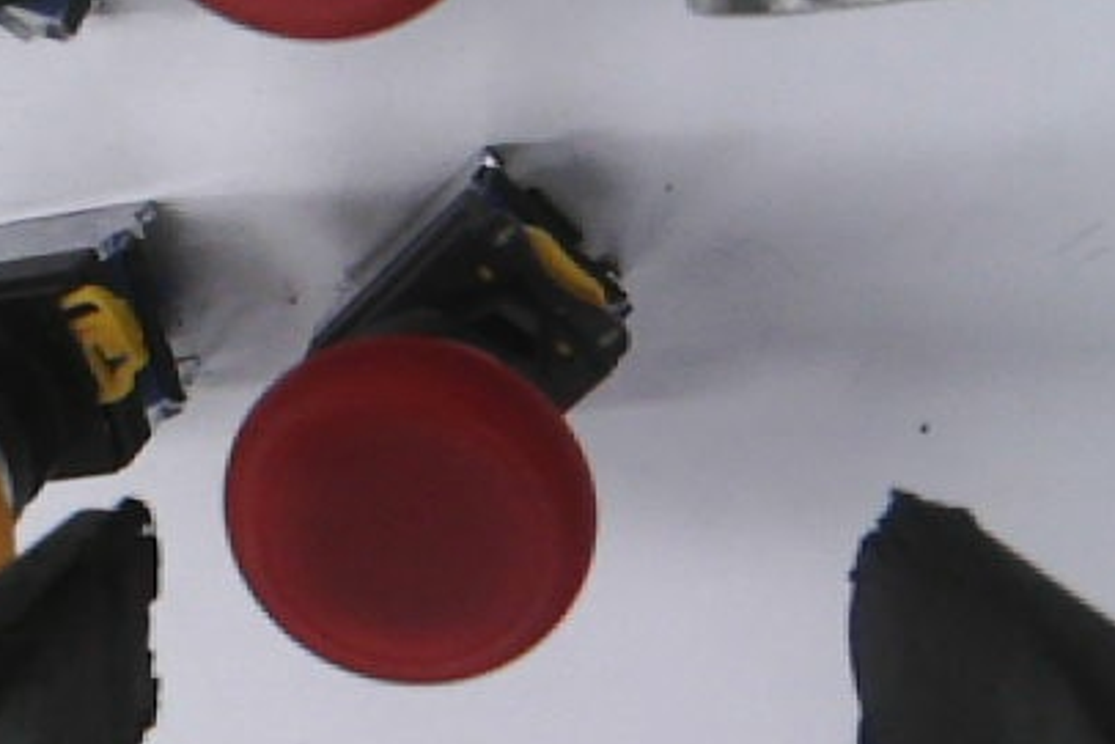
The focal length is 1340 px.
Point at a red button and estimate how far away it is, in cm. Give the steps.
Position in the image: (407, 484)
Edges: (229, 510), (594, 510)
Apparent span = 594 − 229 = 365 px
Actual span ≈ 3.7 cm
Distance from the camera = focal length × actual span ÷ apparent span = 1340 × 3.7 ÷ 365 = 13.6 cm
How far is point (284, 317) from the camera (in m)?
0.212
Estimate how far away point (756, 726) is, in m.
0.229
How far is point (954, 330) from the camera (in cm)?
20.1
